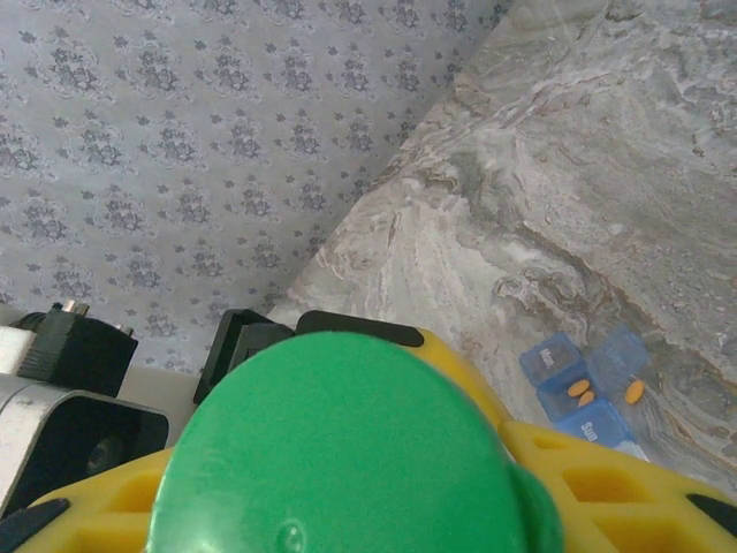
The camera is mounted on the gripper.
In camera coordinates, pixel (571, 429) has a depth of 0.288 metres.
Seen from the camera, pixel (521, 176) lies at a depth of 0.460 metres.
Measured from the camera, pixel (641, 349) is 0.304 metres away.
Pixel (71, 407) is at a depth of 0.099 metres.
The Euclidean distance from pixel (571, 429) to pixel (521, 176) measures 0.265 metres.
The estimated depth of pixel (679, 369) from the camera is 0.284 metres.
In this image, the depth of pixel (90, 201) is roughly 0.558 metres.
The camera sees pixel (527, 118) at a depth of 0.496 metres.
